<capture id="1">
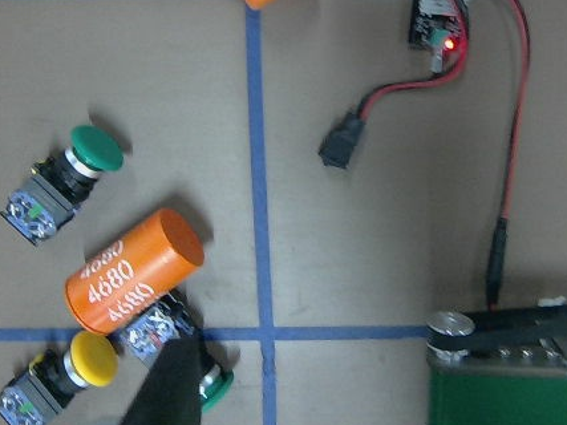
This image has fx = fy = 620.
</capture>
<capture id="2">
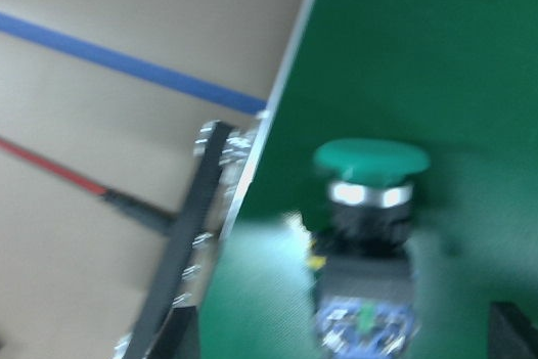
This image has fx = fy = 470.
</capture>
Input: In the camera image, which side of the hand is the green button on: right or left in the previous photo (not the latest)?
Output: left
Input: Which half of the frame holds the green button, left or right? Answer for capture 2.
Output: right
